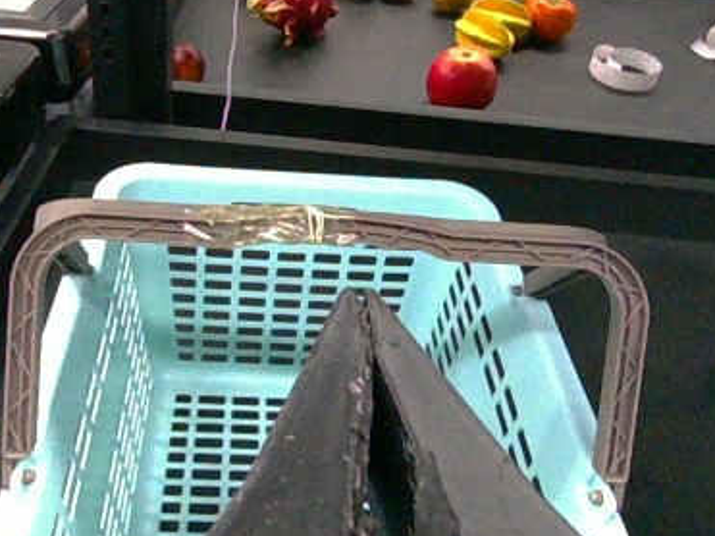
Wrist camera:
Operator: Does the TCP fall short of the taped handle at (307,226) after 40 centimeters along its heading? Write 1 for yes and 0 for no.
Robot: 0
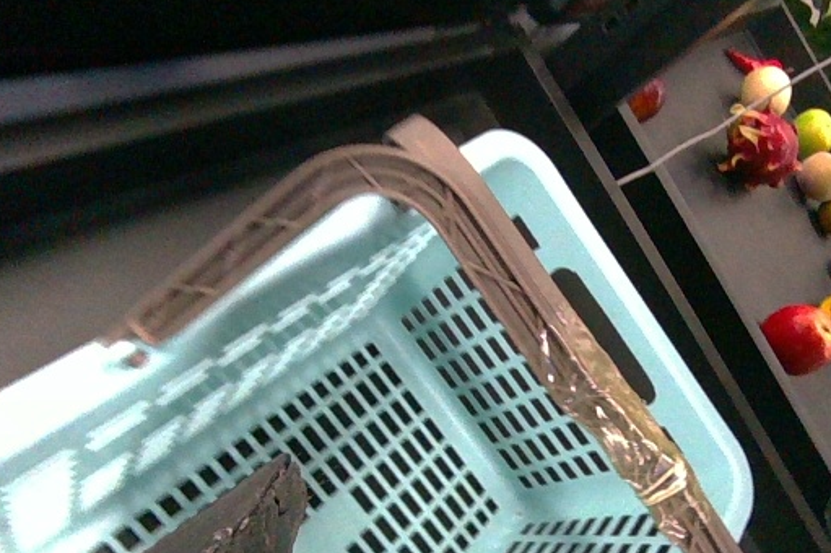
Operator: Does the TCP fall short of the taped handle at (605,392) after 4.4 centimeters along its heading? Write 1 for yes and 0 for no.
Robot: 1
